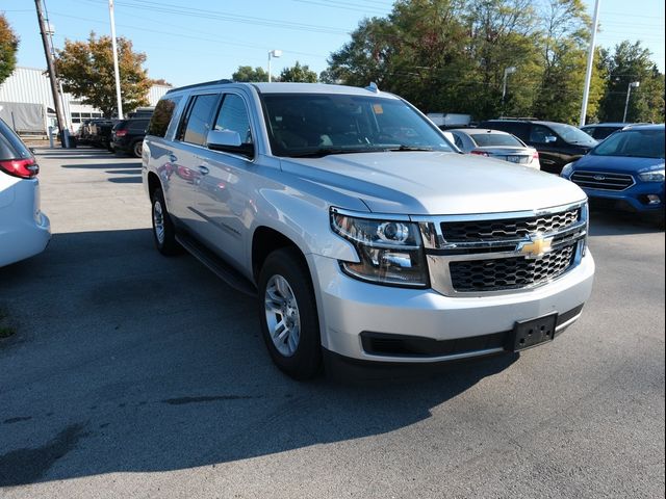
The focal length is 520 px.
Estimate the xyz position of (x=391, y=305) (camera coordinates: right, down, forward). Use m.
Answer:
(0.30, 0.28, 2.62)

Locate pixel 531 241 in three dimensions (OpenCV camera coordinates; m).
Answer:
(1.07, -0.04, 2.79)

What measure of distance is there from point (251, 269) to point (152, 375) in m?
1.01

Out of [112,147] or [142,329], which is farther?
[112,147]

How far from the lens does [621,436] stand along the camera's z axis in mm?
2816

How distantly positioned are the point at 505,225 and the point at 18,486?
2736mm

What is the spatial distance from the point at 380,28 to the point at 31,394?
164 ft

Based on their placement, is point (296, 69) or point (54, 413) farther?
point (296, 69)

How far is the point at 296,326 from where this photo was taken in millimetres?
3305

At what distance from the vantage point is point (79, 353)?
12.5 feet

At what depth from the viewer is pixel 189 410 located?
3.10 meters

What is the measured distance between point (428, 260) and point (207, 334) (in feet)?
7.34

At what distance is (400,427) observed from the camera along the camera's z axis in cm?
294

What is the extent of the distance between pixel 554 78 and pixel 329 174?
45686mm

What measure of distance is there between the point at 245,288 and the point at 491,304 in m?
1.98

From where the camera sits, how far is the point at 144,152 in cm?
697

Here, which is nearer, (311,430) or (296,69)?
(311,430)

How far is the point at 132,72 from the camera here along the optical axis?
39906 millimetres

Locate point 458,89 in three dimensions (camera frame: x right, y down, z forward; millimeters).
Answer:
(10778, -13730, 44469)

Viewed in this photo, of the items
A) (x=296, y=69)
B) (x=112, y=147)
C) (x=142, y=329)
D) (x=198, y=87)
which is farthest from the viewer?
(x=296, y=69)

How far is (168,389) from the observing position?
3.32m

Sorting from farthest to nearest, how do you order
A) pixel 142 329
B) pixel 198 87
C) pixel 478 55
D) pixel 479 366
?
pixel 478 55
pixel 198 87
pixel 142 329
pixel 479 366

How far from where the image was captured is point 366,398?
10.6 ft
